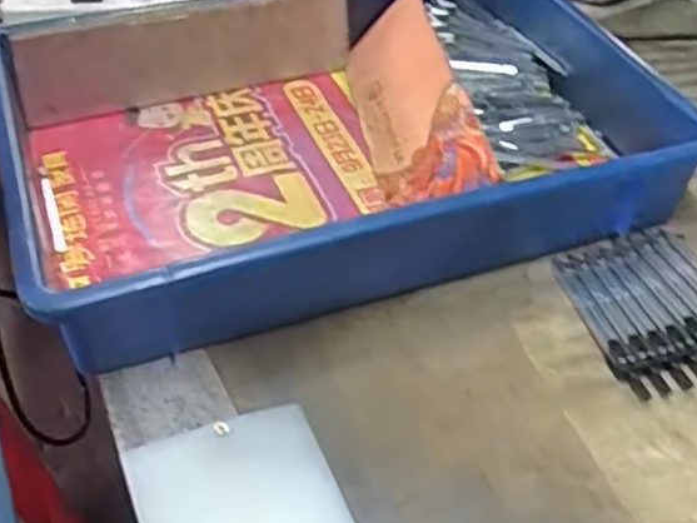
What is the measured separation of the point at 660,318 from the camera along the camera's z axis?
492mm

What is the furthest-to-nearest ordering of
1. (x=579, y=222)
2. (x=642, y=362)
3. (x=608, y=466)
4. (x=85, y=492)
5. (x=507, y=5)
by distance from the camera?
(x=85, y=492)
(x=507, y=5)
(x=579, y=222)
(x=642, y=362)
(x=608, y=466)

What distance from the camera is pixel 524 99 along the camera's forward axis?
24.42 inches

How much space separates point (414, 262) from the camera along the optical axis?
48.5 cm

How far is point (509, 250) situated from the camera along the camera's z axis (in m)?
0.518

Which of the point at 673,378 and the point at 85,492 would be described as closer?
the point at 673,378

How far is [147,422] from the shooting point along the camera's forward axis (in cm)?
43.1

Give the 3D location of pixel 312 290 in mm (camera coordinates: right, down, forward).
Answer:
(-20, 16, 465)

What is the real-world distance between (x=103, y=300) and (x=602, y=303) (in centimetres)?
29.0

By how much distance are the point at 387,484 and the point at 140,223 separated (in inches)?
9.11

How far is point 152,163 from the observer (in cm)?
57.5

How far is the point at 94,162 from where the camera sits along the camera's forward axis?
57.4 centimetres

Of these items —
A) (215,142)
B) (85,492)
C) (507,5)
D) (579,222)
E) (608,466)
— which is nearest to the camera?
(608,466)

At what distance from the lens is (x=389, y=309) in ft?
1.635

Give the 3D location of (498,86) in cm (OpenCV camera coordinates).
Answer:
(11.1, -12.9, 61.5)

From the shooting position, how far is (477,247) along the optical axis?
0.499 m

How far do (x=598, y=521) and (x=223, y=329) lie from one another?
21.9 cm

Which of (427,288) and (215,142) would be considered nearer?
(427,288)

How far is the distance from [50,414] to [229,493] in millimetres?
850

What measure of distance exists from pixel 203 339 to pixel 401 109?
0.722 ft

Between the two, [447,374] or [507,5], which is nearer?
[447,374]

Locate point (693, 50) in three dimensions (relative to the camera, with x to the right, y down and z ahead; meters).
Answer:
(0.301, -0.183, 0.719)

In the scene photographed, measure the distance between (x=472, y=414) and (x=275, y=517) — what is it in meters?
0.121
